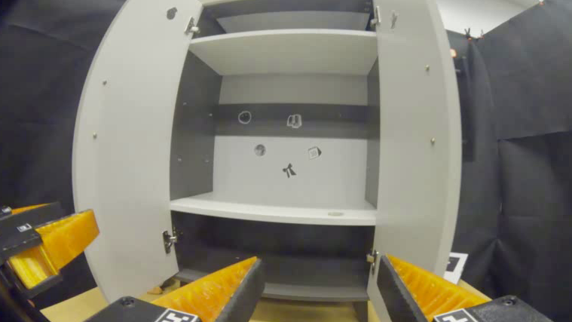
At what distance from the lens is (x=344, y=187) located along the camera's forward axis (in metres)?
0.719

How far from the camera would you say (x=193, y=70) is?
1.939ft

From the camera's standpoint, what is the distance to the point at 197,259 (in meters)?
0.567

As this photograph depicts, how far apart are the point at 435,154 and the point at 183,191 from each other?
1.901 ft

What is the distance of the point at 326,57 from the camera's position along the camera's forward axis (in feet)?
1.973

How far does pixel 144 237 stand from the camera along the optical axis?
40.4cm

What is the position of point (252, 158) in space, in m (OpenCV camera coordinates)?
(-0.108, -0.008, 0.773)

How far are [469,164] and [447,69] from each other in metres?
0.961

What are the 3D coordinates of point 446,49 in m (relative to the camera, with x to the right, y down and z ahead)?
(0.165, -0.138, 0.187)

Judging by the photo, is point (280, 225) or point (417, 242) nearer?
point (417, 242)

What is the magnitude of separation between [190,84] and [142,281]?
552mm

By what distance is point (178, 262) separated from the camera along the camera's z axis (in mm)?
500

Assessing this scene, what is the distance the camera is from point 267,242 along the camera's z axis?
688 mm

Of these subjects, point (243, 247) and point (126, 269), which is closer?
point (126, 269)

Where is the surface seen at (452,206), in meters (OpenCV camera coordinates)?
(0.154, 0.048, 0.181)

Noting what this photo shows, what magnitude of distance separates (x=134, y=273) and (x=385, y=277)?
1.500ft

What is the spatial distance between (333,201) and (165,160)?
0.500 metres

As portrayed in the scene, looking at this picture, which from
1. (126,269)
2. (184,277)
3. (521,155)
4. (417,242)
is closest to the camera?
(417,242)

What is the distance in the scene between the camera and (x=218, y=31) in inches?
25.79

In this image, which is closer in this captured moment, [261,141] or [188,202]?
[188,202]

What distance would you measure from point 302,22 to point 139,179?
0.664 meters

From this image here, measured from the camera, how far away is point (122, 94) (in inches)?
13.55

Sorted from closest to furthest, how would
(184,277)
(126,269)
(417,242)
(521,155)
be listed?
(417,242), (126,269), (184,277), (521,155)
